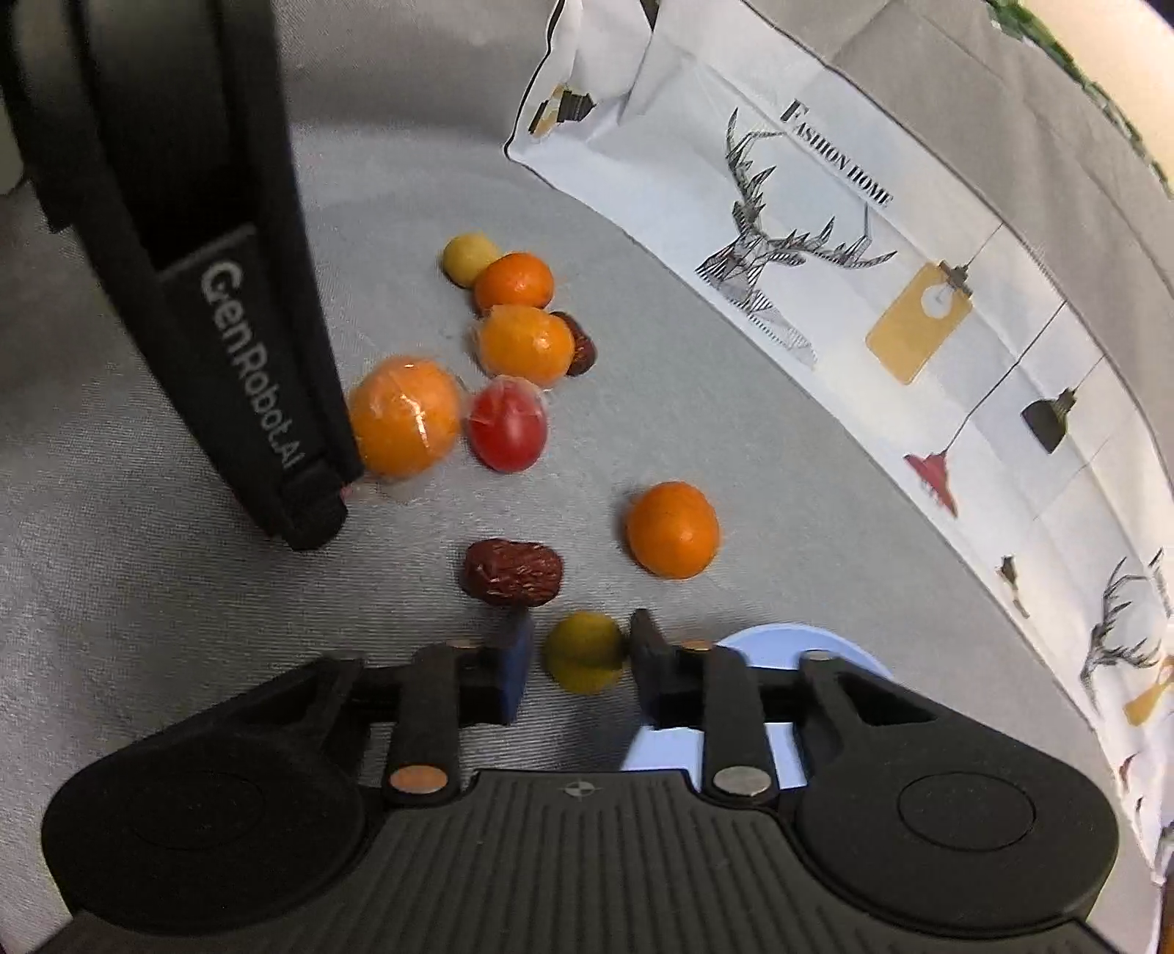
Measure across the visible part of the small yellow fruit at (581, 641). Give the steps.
True size ≈ 2.6 cm
Opposite edges: (579, 610), (586, 694)
Size in pixels = √((586 - 579)² + (694 - 610)²) = 84 px
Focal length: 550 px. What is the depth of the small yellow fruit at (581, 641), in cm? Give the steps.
Depth = focal length × true size / size in pixels = 550 × 2.6 / 84 = 17.0 cm
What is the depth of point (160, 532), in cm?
13.1
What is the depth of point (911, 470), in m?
0.41
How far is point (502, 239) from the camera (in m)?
0.30
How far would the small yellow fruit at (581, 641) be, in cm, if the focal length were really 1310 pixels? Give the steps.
Depth = focal length × true size / size in pixels = 1310 × 2.6 / 84 = 40.5 cm
